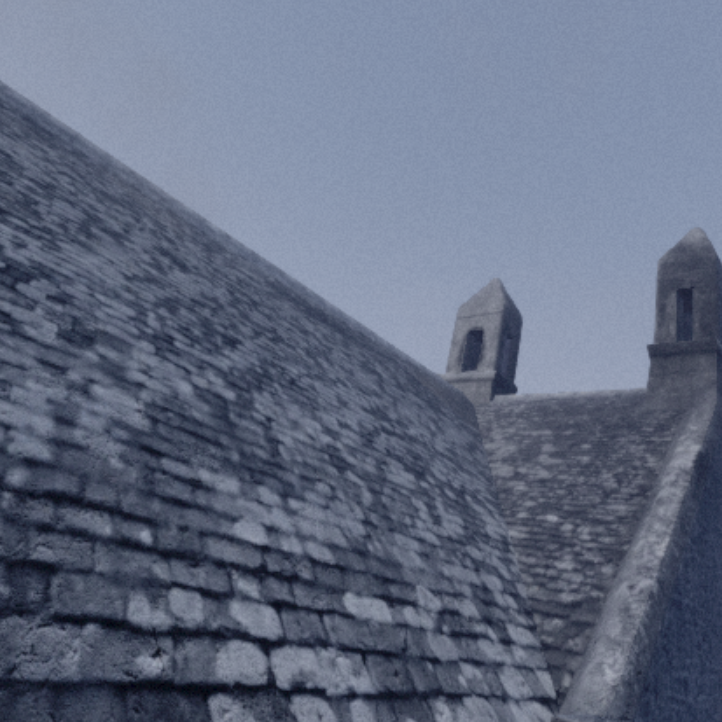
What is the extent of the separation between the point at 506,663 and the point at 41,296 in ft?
17.3

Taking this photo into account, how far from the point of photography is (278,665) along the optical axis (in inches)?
136

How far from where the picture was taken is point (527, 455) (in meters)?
10.9

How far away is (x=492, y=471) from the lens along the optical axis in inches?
424

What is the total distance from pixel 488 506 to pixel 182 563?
6.31 meters

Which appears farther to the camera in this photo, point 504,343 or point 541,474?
point 504,343

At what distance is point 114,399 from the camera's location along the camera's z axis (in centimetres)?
428

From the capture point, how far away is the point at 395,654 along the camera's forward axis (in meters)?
4.31

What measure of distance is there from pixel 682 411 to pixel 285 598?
9570 mm

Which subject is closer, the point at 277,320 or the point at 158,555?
the point at 158,555

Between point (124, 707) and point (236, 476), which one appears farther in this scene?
point (236, 476)

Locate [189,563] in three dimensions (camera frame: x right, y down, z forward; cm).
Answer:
(-103, 123, 357)

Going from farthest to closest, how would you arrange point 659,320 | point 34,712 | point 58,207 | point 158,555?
point 659,320 > point 58,207 > point 158,555 > point 34,712

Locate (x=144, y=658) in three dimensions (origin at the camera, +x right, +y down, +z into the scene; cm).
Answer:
(-104, 145, 289)

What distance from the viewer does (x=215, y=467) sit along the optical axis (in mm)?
4520

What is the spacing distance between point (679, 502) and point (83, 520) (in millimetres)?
7443

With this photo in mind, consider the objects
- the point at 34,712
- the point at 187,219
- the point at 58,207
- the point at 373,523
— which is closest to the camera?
the point at 34,712

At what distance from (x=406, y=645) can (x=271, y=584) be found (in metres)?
1.32

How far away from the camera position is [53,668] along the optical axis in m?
2.57

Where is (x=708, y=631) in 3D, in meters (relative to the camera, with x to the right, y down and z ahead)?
(4.99, 3.86, 7.85)

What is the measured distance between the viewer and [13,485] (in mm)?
3124

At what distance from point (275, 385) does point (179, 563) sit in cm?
320

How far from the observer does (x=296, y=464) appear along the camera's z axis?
5482 millimetres
